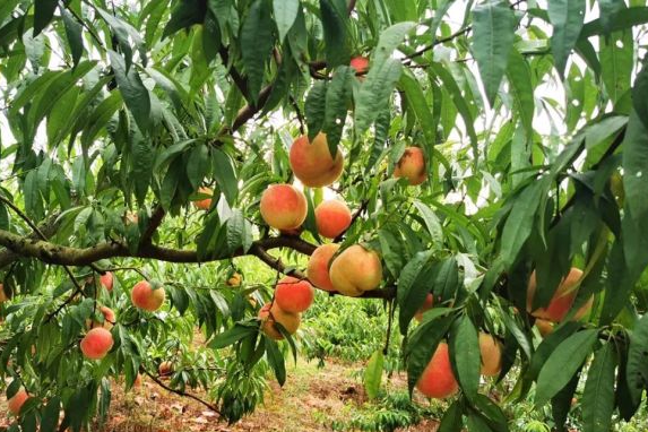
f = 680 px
need width of the ripe peach at pixel <559, 299>
In cm, please.
Answer: 8.0 cm
The green leaf at pixel <599, 397> — depth (cm)?
Answer: 68.7 cm
What is the true 3D distance from the green leaf at pixel <599, 397> to the ripe peach at pixel <559, 299> (cm)?
Answer: 15.7 cm
